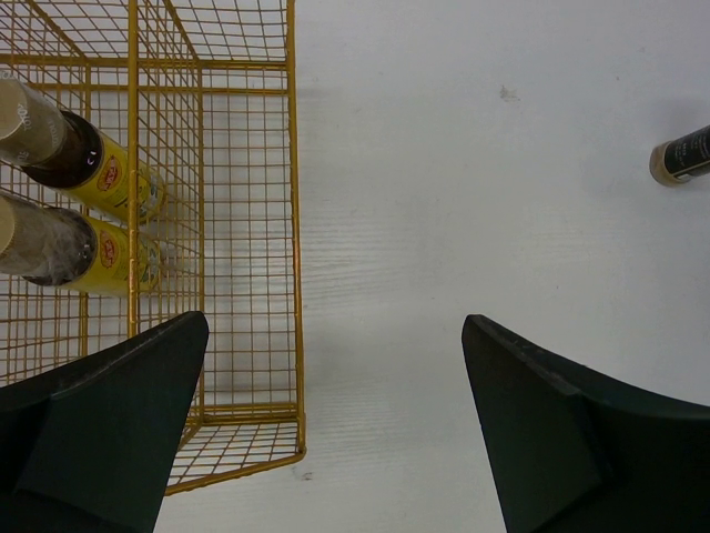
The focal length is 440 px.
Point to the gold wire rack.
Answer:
(294,222)

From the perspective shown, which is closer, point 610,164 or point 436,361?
point 436,361

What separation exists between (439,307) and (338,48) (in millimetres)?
231

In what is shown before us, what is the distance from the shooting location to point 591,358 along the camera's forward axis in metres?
0.362

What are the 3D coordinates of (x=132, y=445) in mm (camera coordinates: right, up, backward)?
(-51, -40, -100)

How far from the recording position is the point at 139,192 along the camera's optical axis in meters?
0.255

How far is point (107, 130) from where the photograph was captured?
336 mm

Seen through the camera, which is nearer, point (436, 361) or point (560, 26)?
point (436, 361)

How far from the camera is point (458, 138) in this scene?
1.201 ft

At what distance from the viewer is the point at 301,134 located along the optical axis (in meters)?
0.352

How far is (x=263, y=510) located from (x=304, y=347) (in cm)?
12.6

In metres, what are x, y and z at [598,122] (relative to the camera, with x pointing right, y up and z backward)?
(0.220, 0.134, -0.381)

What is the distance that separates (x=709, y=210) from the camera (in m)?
0.385

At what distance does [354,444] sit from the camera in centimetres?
33.7

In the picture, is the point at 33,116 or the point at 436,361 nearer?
the point at 33,116

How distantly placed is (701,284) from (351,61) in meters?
0.363

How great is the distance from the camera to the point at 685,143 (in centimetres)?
35.0

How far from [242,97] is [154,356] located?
0.958 feet
